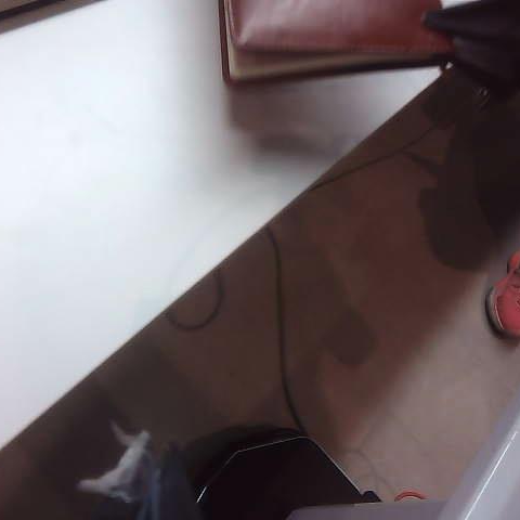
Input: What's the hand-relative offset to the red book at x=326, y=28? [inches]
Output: 3.3 in right / 2.2 in up / 11.2 in forward
